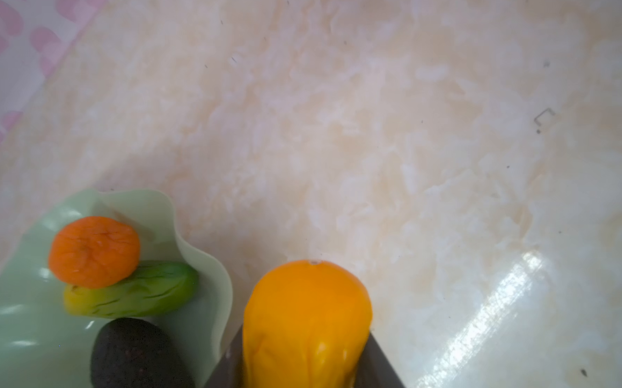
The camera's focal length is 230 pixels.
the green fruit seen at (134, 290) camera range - 0.170 m
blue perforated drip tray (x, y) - Not in view
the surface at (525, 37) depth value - 0.195 m
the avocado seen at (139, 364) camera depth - 0.165 m
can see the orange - Yes
